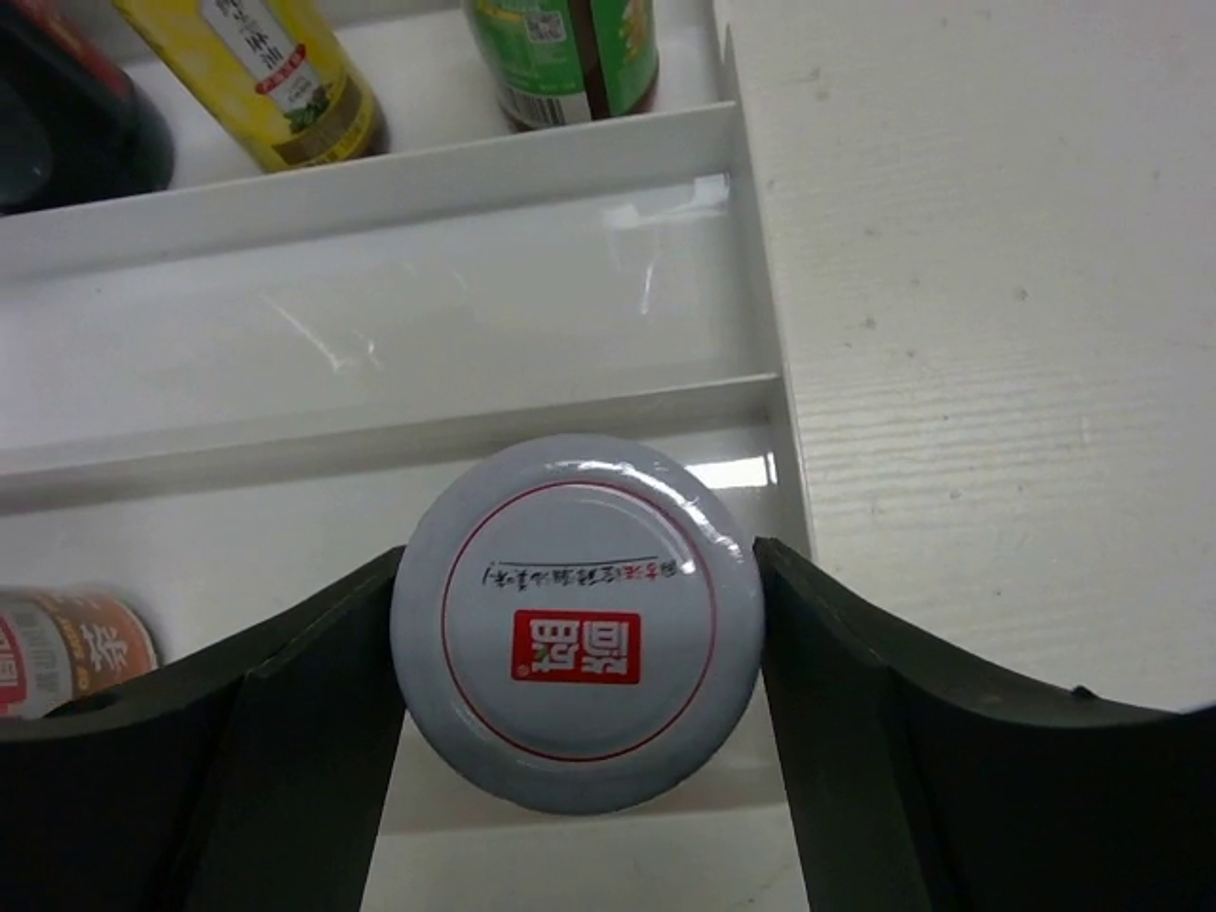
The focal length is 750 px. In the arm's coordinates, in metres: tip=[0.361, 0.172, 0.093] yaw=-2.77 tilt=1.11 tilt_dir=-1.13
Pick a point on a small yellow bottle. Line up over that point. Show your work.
Small yellow bottle: pixel (263, 65)
Where the gripper would land: (586, 559)
Error right in the image ≈ -0.083 m
Error up in the image ≈ 0.130 m
Image right, in the arm's axes = (cos(yaw), sin(yaw)) = (cos(-2.77), sin(-2.77)) = (-0.932, -0.363)
Image up, in the arm's axes = (-sin(yaw), cos(yaw)) = (0.363, -0.932)
Move = error right × image right + error up × image up = -0.083 × (-0.932, -0.363) + 0.130 × (0.363, -0.932) = (0.125, -0.091) m
Goal = tip + move = (0.361, 0.172) + (0.125, -0.091) = (0.486, 0.081) m
Distance to move = √(0.125² + (-0.091)²) = 0.155 m
Lined up already (within 0.02 m)? 0.155 ≥ 0.02, so no
